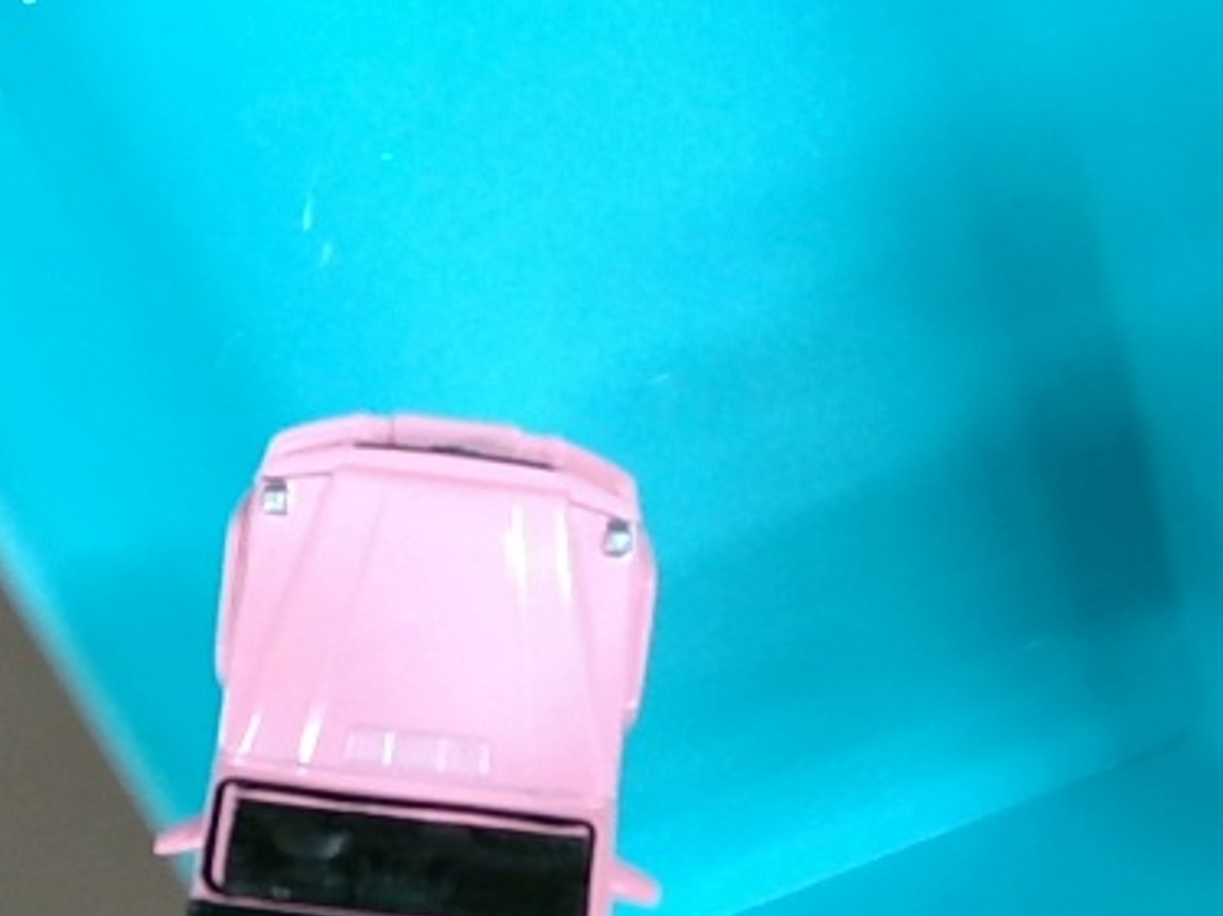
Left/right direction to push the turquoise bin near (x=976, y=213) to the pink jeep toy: left.
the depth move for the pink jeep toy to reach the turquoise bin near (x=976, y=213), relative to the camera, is farther
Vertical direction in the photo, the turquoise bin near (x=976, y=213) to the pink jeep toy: down.
